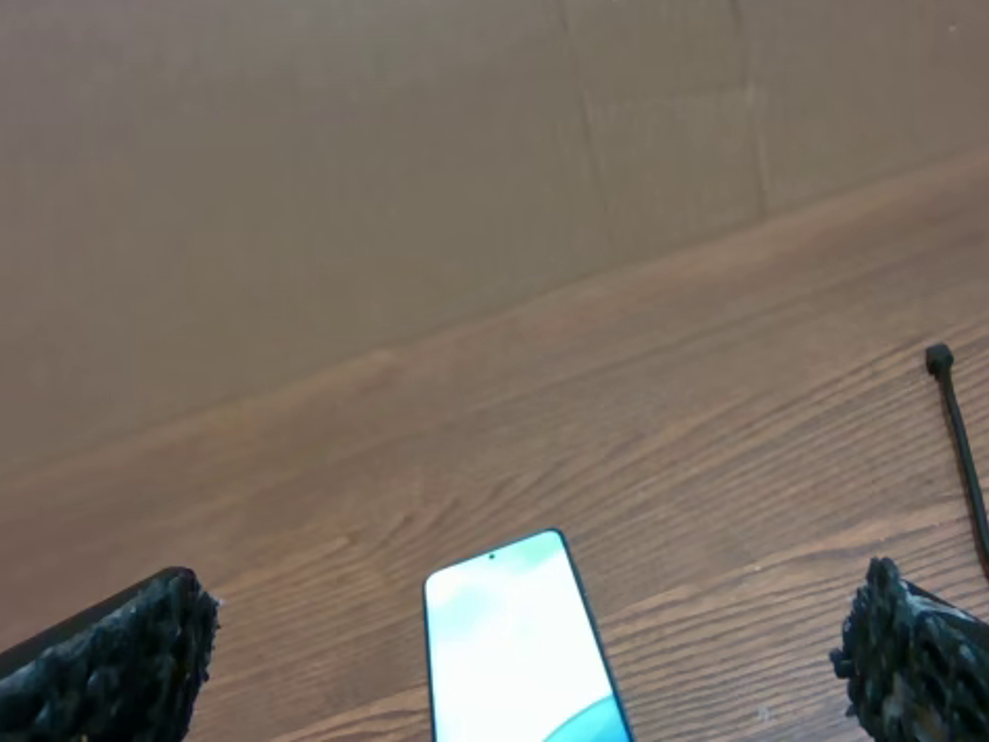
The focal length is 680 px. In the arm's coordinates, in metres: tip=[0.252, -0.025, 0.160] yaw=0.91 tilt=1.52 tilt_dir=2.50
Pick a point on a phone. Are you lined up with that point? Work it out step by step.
Phone: pixel (521, 671)
Spot straight below the gripper: below the image
Gap right in the image ≈ -0.052 m
Gap up in the image ≈ 0.117 m
Image right, in the arm's axes = (cos(yaw), sin(yaw)) = (cos(0.91), sin(0.91)) = (0.614, 0.790)
Image up, in the arm's axes = (-sin(yaw), cos(yaw)) = (-0.790, 0.614)
Move = gap right * image right + gap up * image up = -0.052 * (0.614, 0.790) + 0.117 * (-0.790, 0.614) = (-0.124, 0.031) m
Goal = tip + move = (0.252, -0.025) + (-0.124, 0.031) = (0.128, 0.006) m
Distance to move = sqrt((-0.124)^2 + 0.031^2) = 0.128 m
Lined up (within 0.02 m)? 0.128 >= 0.02, so no
